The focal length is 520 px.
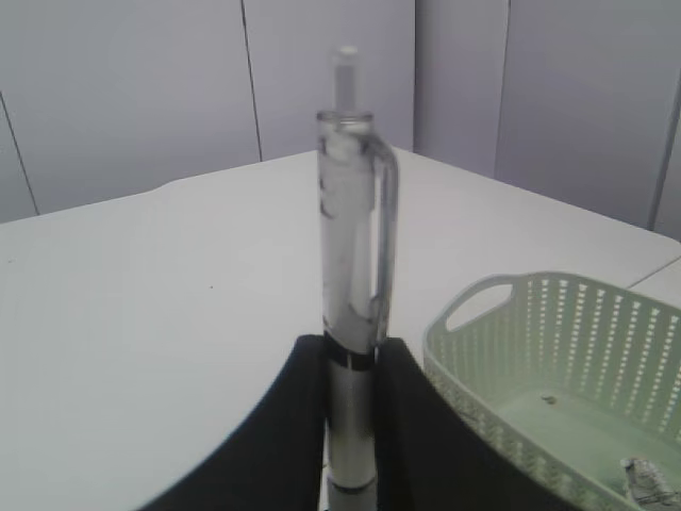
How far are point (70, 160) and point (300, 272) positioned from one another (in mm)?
532

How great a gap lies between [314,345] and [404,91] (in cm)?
113.8

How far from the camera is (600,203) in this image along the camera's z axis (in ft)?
2.890

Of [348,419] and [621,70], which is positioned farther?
[621,70]

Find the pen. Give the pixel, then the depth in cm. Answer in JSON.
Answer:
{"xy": [352, 212], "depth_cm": 9.2}

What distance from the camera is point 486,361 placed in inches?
14.13

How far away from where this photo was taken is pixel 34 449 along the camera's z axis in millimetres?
354

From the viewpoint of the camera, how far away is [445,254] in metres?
0.590

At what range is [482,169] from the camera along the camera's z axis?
1141 mm

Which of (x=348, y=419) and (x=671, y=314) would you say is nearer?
(x=348, y=419)

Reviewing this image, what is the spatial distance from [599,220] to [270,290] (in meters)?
0.425

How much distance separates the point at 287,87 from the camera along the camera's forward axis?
1022 mm

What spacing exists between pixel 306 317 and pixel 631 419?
0.266m

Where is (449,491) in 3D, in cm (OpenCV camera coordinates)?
(1.3, 3.1, 6.5)

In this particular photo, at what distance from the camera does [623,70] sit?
788 mm

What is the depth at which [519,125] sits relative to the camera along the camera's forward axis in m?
1.013

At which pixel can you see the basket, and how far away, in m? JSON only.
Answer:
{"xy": [553, 361], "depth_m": 0.383}

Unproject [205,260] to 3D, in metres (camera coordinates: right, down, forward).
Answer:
(-0.153, 0.025, 0.593)

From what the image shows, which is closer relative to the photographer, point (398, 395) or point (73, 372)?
point (398, 395)
